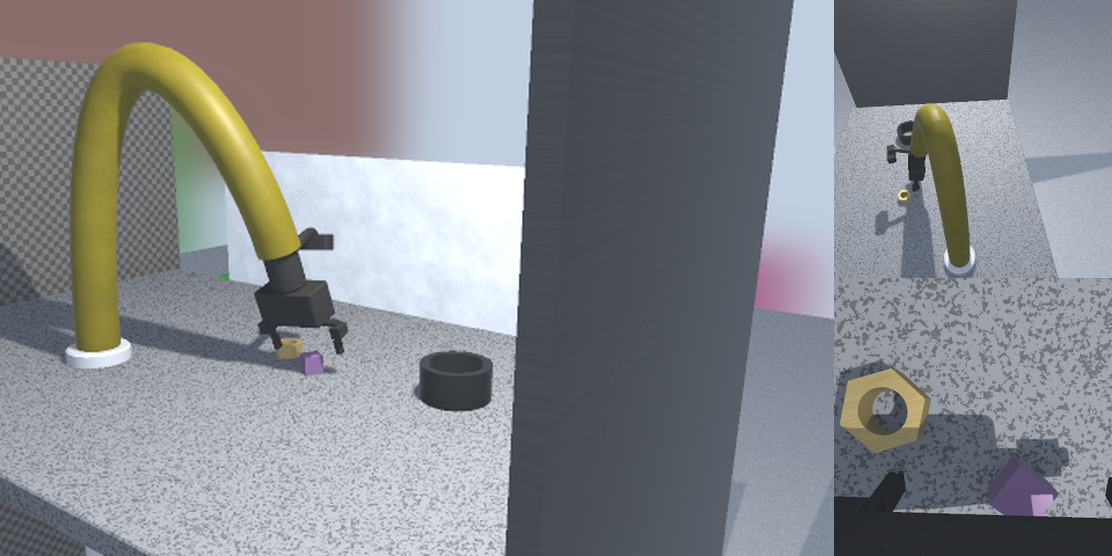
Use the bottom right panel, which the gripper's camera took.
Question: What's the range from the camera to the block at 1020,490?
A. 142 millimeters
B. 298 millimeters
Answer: A

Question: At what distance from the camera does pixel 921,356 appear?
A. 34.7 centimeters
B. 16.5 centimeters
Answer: B

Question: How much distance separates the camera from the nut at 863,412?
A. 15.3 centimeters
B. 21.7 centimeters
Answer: A

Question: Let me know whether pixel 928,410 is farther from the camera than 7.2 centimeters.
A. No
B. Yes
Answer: B

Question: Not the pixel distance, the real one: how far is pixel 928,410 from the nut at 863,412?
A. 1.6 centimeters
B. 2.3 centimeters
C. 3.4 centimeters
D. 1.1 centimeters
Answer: C

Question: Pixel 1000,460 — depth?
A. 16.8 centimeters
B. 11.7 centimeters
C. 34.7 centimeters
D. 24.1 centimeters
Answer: A

